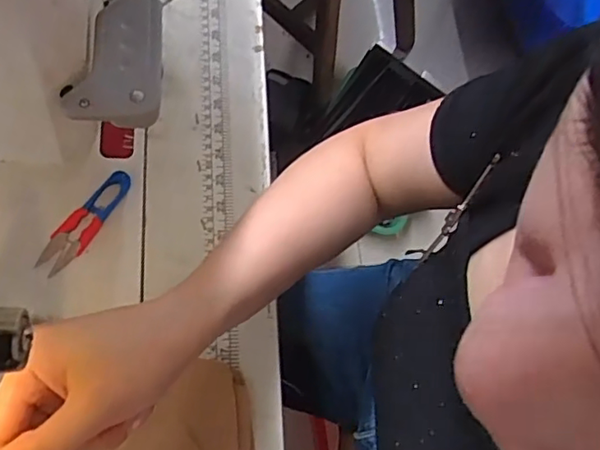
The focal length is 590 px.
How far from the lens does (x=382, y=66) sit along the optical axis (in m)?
1.365

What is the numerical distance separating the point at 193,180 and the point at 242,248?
17.7 cm

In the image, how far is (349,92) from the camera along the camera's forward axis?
4.324ft

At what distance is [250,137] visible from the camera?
53.8 cm

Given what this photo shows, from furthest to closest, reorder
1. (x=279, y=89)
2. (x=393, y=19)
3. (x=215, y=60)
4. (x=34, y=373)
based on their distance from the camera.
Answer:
1. (x=393, y=19)
2. (x=279, y=89)
3. (x=215, y=60)
4. (x=34, y=373)

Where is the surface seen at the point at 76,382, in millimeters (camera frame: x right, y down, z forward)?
(-104, 73, 273)

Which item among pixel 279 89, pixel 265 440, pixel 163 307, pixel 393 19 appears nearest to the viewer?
pixel 163 307

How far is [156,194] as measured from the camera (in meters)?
0.507

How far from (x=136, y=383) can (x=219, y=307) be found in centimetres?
6.5

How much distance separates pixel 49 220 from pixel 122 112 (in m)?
0.125

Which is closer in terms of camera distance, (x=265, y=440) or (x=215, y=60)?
(x=265, y=440)

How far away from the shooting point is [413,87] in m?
1.391

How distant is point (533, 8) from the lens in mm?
1542

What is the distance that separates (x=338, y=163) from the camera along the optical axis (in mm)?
430

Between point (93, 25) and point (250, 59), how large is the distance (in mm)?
162

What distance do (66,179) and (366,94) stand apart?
952mm

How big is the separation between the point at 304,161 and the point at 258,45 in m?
0.186

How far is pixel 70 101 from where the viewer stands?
423mm

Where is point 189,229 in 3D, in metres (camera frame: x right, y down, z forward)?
(-0.096, 0.004, 0.508)

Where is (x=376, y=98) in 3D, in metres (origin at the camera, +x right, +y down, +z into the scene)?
(0.178, -0.297, 1.373)

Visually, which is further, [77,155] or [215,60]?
[215,60]

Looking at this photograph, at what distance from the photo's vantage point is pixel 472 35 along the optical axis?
5.090 feet

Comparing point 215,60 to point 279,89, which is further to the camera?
point 279,89
